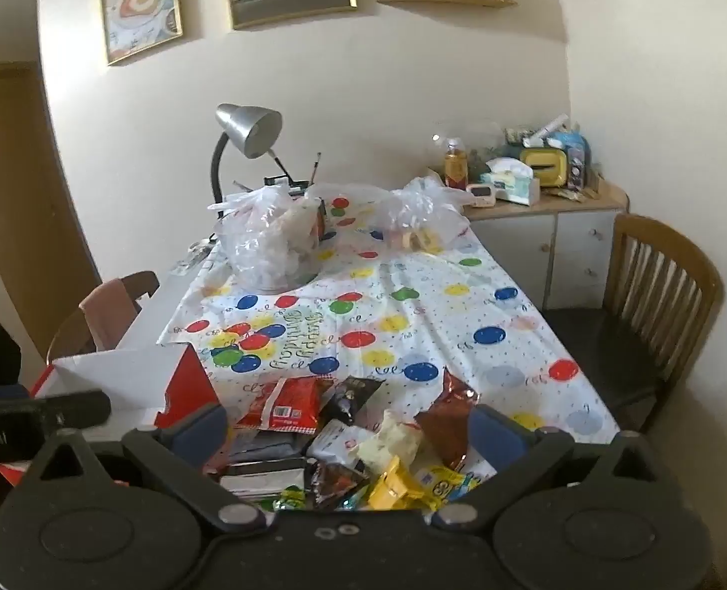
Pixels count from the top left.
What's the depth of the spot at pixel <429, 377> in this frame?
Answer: Roughly 46 centimeters from the viewpoint.
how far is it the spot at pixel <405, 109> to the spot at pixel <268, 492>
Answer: About 108 centimeters apart.
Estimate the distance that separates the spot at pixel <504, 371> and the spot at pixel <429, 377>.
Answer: I'd say 10 centimeters.
